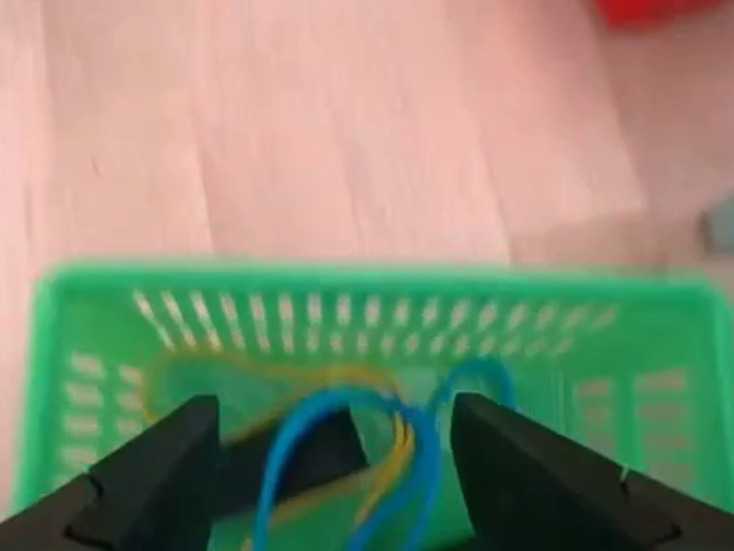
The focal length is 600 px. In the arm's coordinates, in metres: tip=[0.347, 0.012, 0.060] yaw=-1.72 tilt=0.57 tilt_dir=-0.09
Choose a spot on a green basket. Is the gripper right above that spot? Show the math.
Green basket: at (169, 331)
Where the gripper would land: (334, 432)
Offset right in the image ≈ -0.045 m
Offset up in the image ≈ 0.027 m
Image right, in the arm's axes = (cos(yaw), sin(yaw)) = (cos(-1.72), sin(-1.72)) = (-0.149, -0.989)
Image up, in the arm's axes = (-sin(yaw), cos(yaw)) = (0.989, -0.149)
Move = offset right × image right + offset up × image up = -0.045 × (-0.149, -0.989) + 0.027 × (0.989, -0.149) = (0.033, 0.040) m
Goal = tip + move = (0.347, 0.012) + (0.033, 0.040) = (0.380, 0.052) m
Length of the move = √(0.033² + 0.040²) = 0.052 m
Lined up (within 0.02 m)? 0.052 ≥ 0.02, so no
